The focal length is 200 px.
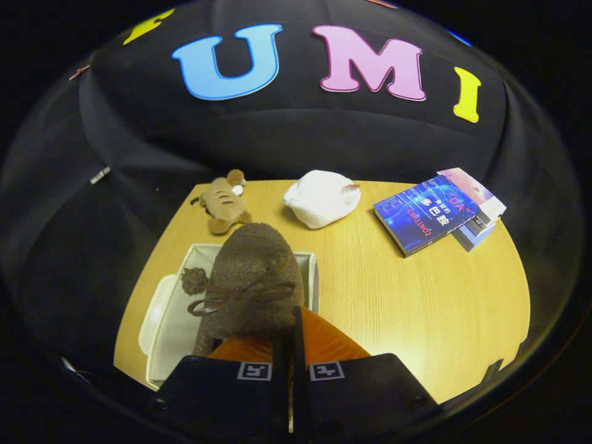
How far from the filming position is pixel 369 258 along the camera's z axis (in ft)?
1.405

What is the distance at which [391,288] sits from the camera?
1.200 feet

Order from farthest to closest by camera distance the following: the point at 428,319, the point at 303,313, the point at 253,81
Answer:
1. the point at 253,81
2. the point at 428,319
3. the point at 303,313

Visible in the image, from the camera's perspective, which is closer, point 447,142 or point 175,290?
point 175,290

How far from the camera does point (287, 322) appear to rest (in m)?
0.110

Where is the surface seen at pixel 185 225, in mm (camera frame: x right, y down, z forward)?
(-337, 9, 558)

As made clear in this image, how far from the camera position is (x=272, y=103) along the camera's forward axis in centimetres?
51.3

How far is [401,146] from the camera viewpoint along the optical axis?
60.3 cm

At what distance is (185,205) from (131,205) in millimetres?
373

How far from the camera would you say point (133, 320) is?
1.065ft

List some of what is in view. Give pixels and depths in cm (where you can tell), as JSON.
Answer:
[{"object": "white plush", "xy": [322, 197], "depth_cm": 43.6}, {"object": "open white storage box", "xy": [177, 320]}, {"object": "brown striped plush toy", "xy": [220, 203], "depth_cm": 51.1}, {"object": "wooden table", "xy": [415, 296], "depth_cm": 34.3}, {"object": "brown fuzzy shoe", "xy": [251, 277], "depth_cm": 14.3}]

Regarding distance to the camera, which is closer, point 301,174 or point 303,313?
point 303,313

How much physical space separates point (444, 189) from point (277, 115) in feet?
1.813

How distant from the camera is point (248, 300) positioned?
123mm

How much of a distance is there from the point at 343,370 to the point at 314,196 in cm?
40.1

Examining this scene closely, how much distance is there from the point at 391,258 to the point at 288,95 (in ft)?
1.910

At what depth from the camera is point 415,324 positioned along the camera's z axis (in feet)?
0.975

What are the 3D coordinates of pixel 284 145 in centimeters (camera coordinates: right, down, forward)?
(-3.7, -29.3, 63.4)
